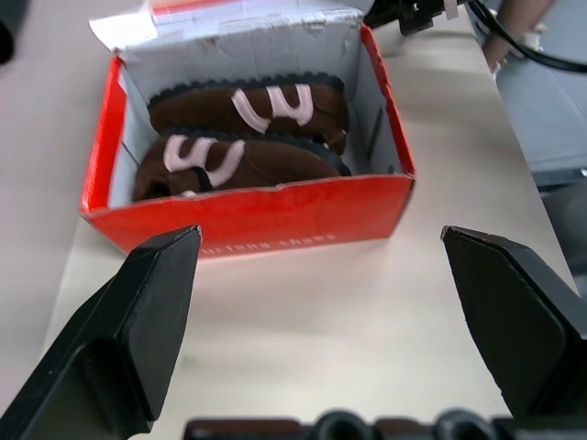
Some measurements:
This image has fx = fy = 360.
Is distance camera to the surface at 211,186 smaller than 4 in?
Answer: No.
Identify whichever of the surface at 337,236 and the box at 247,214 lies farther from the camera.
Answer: The surface at 337,236.
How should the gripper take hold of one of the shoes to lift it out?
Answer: Grasp it gently across its sides, then lift straight up.
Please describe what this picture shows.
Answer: A gripper's two black jaws face an open container holding a pair of shoes on a pale tabletop, with part of another device and a cable in the background.
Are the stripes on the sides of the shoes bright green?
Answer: No, they are pale pink.
